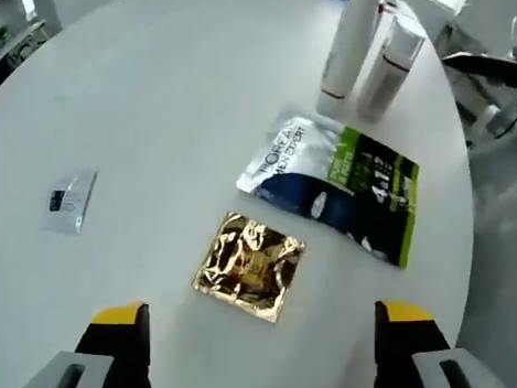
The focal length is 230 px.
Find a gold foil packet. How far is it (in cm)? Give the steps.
Location: (250, 262)
Edges: (210, 248), (289, 283)
Span in the image = sqrt((289 - 210)^2 + (283 - 248)^2) = 86 px
True span ≈ 6.2 cm
Depth = focal length * true span / span in the image = 230 * 6.2 / 86 = 16.6 cm
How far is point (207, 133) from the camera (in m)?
0.207
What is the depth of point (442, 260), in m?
0.167
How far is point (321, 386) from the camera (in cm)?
12.6
